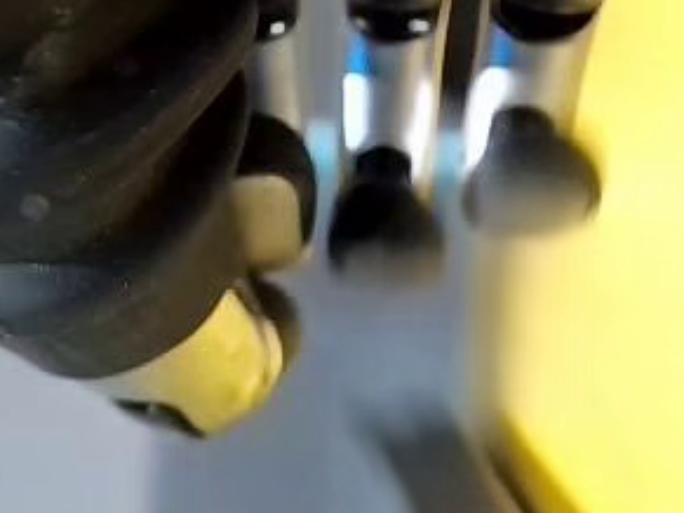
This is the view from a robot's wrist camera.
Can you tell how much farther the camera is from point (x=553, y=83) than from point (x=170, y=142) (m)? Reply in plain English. The depth of point (x=553, y=83) minus the depth of point (x=170, y=142) comes out to 0.058 m.
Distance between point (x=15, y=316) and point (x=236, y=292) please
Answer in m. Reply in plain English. Going straight from point (x=15, y=316) to point (x=236, y=292) covers 0.032 m.
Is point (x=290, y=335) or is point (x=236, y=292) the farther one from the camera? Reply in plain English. Measured from the camera, the farther of point (x=290, y=335) and point (x=236, y=292) is point (x=290, y=335).
